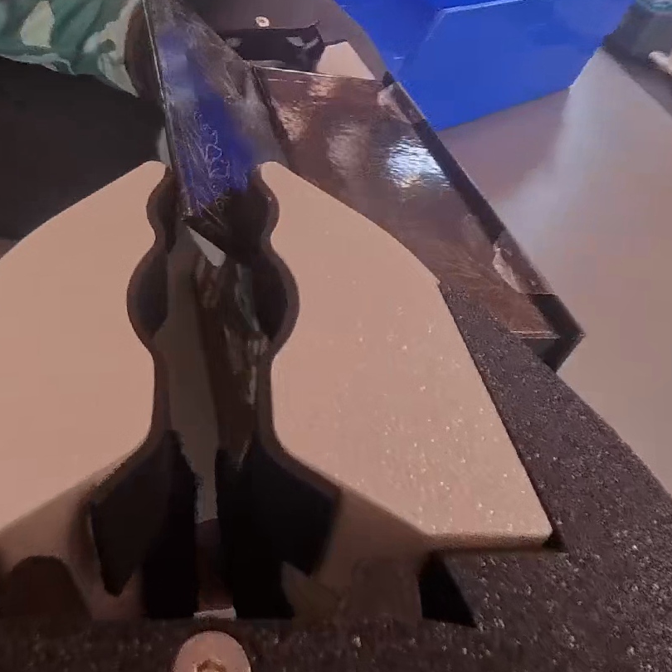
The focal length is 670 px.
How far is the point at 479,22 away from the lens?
1.223 ft

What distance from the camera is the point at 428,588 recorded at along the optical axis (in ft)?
0.233

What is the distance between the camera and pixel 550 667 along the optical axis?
0.064 meters

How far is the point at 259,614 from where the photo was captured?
217 millimetres

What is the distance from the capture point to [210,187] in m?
0.136

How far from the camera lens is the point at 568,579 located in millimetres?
70

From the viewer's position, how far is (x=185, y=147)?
0.464 ft
